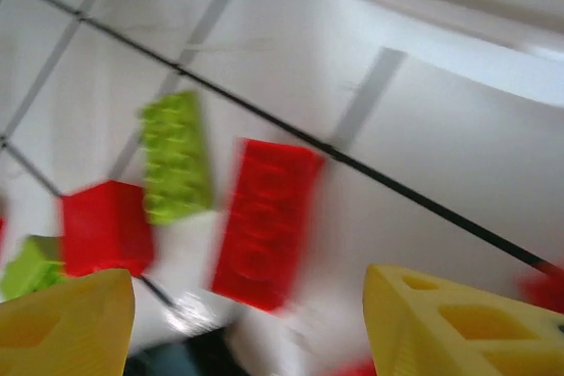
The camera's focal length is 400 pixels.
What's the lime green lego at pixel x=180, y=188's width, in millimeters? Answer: It measures about 31 mm.
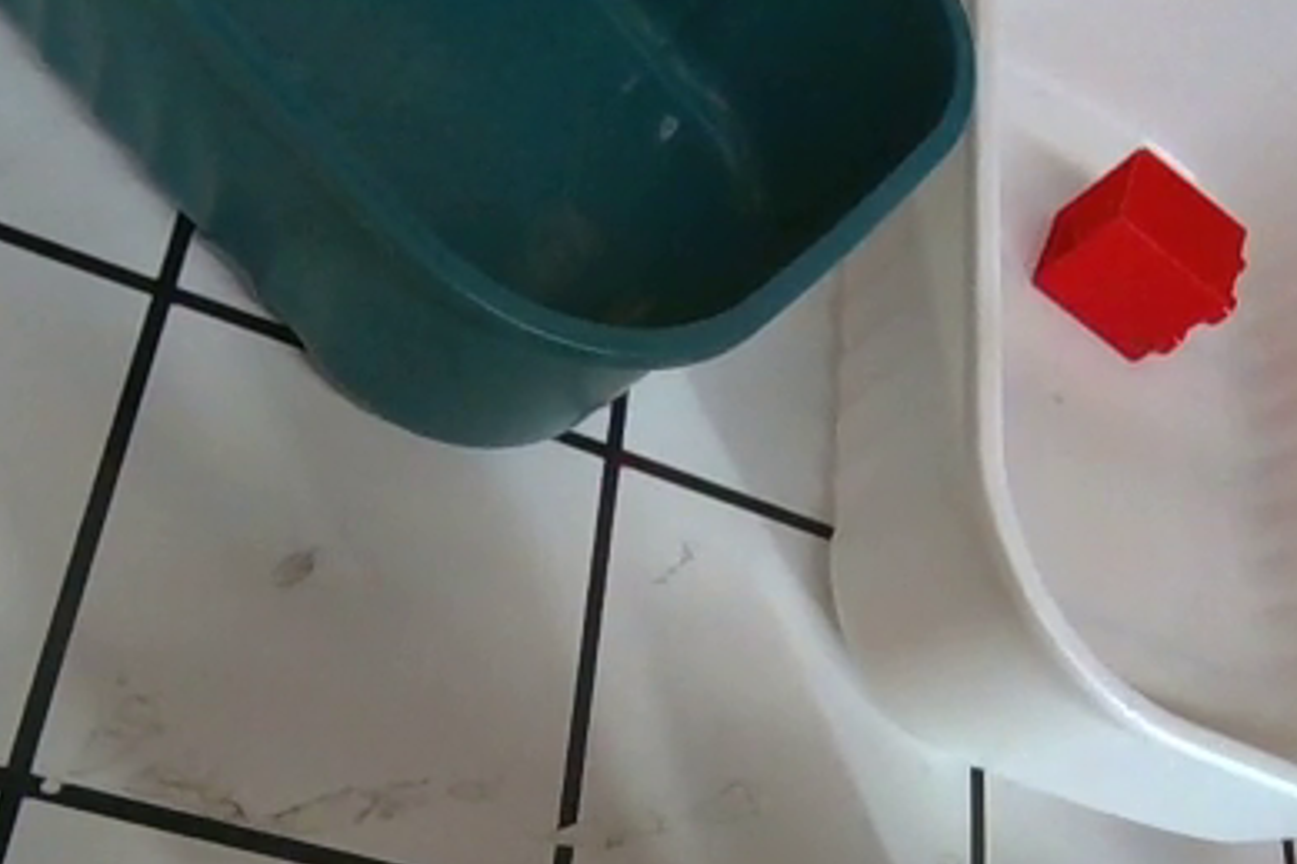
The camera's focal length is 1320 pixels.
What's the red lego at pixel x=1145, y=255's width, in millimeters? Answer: It measures about 49 mm.
